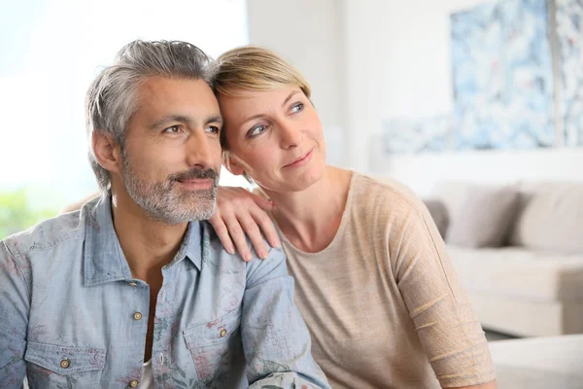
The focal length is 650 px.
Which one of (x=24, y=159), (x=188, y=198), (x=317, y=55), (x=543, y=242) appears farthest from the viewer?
(x=317, y=55)

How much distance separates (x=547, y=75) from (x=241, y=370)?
413cm

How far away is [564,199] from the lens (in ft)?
14.4

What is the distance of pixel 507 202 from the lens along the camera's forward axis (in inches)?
181

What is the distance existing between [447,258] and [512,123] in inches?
156

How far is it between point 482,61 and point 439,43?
0.58 meters

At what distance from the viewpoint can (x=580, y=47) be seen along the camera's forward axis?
15.5ft

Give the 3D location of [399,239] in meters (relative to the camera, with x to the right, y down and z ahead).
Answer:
(0.27, 0.11, 1.61)

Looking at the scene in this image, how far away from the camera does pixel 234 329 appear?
5.28 ft

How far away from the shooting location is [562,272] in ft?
12.3

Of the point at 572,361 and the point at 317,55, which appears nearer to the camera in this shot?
the point at 572,361

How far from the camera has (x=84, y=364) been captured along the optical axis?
4.97 feet

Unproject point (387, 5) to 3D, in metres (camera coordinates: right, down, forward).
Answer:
(0.96, -1.89, 6.50)

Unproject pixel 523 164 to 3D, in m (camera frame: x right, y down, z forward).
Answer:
(1.88, -0.24, 5.27)

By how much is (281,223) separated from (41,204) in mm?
4830

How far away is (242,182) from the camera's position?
20.9 ft

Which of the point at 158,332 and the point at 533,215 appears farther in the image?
the point at 533,215

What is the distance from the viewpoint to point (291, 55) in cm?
693

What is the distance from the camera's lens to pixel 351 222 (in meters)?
1.73

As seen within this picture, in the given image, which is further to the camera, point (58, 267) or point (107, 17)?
point (107, 17)

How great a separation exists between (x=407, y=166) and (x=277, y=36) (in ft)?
6.36

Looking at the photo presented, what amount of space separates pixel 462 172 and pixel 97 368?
4.76 meters

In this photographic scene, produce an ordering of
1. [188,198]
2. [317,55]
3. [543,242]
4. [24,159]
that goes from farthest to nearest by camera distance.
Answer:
[317,55] > [24,159] > [543,242] > [188,198]
